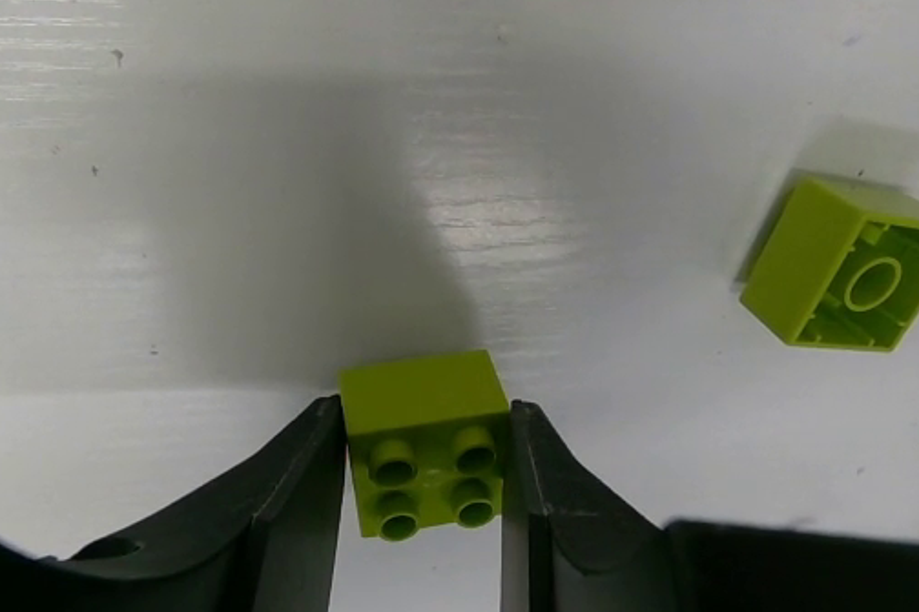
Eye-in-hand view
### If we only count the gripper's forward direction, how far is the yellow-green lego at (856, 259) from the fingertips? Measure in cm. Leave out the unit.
2.7

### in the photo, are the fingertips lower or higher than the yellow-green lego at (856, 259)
lower

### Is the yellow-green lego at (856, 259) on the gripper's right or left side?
right

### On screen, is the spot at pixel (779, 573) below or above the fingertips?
below

